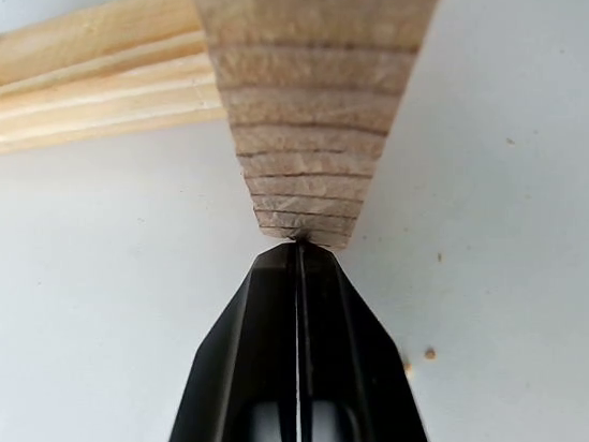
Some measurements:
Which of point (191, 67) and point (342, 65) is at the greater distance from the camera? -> point (191, 67)
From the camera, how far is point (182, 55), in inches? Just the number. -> 3.9
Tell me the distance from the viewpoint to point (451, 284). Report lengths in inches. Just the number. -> 3.7
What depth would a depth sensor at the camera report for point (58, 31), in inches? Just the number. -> 4.3
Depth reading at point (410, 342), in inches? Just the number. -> 3.5
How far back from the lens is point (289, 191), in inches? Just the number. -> 2.8
